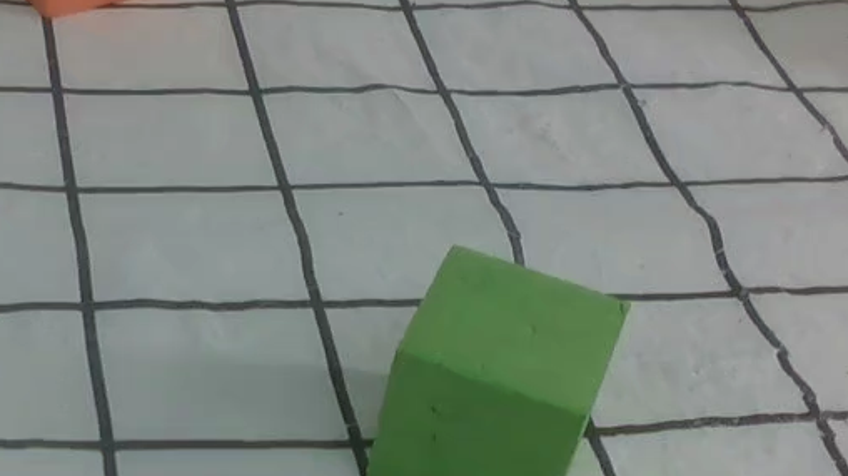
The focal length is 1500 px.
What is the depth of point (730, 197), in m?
0.361
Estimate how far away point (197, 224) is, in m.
0.331
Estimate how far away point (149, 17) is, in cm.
39.1
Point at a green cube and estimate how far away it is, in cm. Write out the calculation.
Pixel: (506, 348)
Endpoints: (394, 357), (584, 426)
Span in pixels = sqrt((584 - 394)^2 + (426 - 357)^2) = 202 px
Physical span: about 3.5 cm
Distance = focal length * physical span / span in pixels = 1500 * 3.5 / 202 = 26.0 cm
